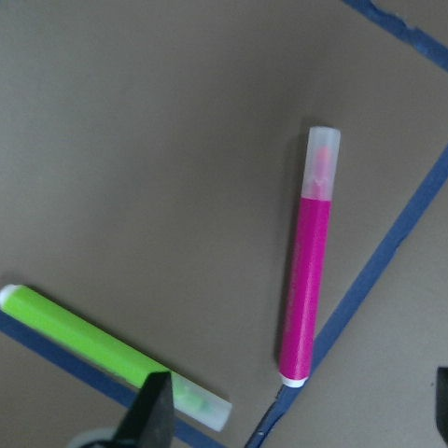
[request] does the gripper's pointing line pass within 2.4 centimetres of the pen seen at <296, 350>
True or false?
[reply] true
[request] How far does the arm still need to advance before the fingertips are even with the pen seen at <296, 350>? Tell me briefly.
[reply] Approx. 5.8 centimetres.
